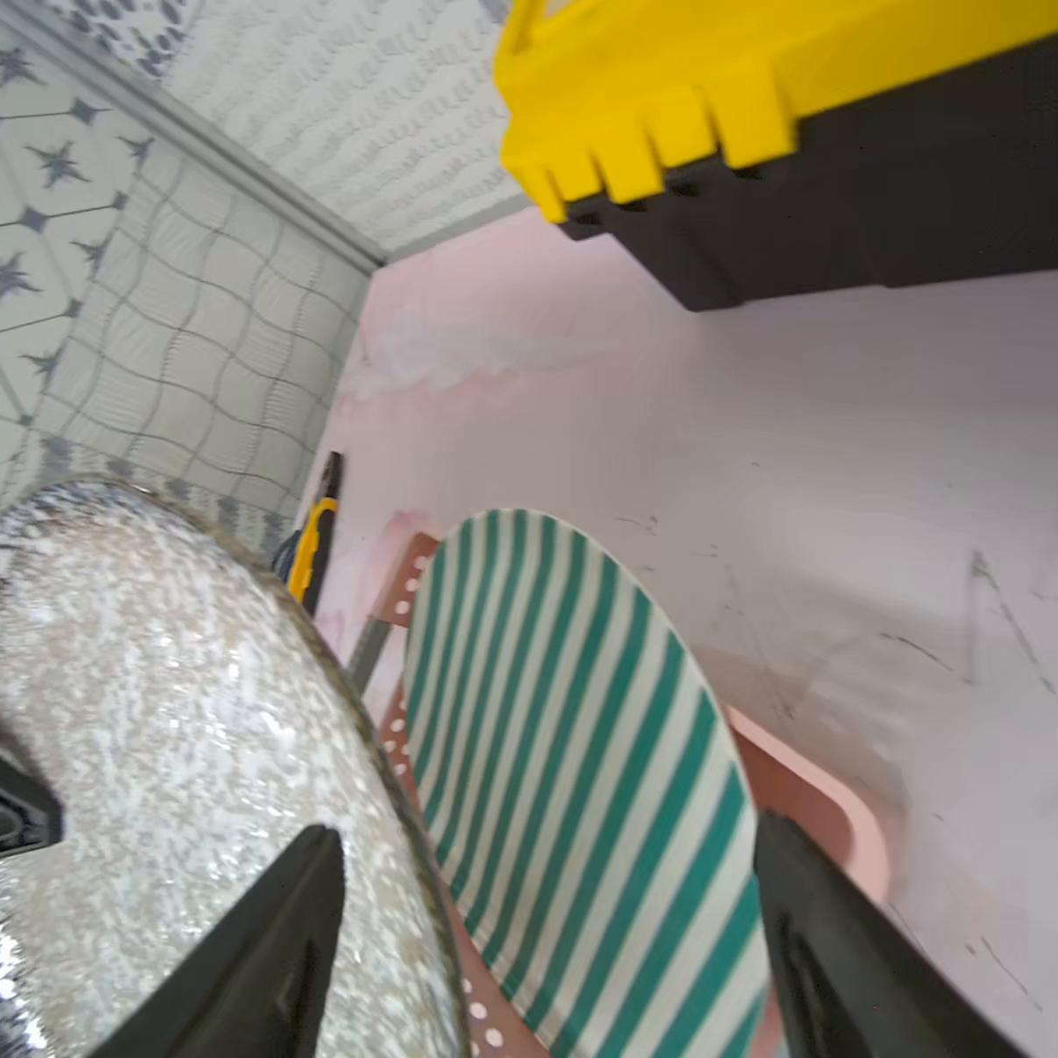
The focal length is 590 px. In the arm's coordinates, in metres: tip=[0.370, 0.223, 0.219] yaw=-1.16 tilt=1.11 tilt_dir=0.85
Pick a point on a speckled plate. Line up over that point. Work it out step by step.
Speckled plate: at (133, 663)
Going straight down, the gripper lands at: (881, 855)
Error right in the image ≈ -0.167 m
Error up in the image ≈ 0.052 m
Image right, in the arm's axes = (cos(yaw), sin(yaw)) = (cos(-1.16), sin(-1.16)) = (0.399, -0.917)
Image up, in the arm's axes = (-sin(yaw), cos(yaw)) = (0.917, 0.399)
Move = error right · image right + error up · image up = -0.167 · (0.399, -0.917) + 0.052 · (0.917, 0.399) = (-0.019, 0.174) m
New position = tip + move = (0.370, 0.223) + (-0.019, 0.174) = (0.351, 0.397) m
Distance to move = √((-0.019)² + 0.174²) = 0.175 m
Lined up before moving (within 0.02 m)? 0.175 ≥ 0.02, so no
